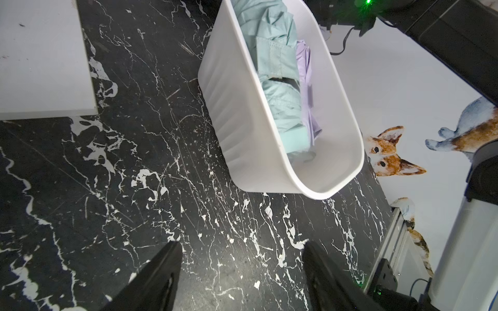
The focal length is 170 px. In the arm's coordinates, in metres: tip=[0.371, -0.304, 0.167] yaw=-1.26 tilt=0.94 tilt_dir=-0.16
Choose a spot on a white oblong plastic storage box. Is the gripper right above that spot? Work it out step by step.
White oblong plastic storage box: pixel (261, 171)
Where the gripper would land: (180, 231)
Gap right in the image ≈ 0.061 m
Gap up in the image ≈ 0.060 m
Image right, in the arm's axes = (cos(yaw), sin(yaw)) = (cos(-1.26), sin(-1.26)) = (0.306, -0.952)
Image up, in the arm's axes = (-sin(yaw), cos(yaw)) = (0.952, 0.306)
Move = gap right × image right + gap up × image up = 0.061 × (0.306, -0.952) + 0.060 × (0.952, 0.306) = (0.076, -0.040) m
New position = tip + move = (0.371, -0.304) + (0.076, -0.040) = (0.447, -0.344) m
Length of the move = √(0.076² + (-0.040)²) = 0.086 m
Lined up (within 0.02 m)? 0.086 ≥ 0.02, so no
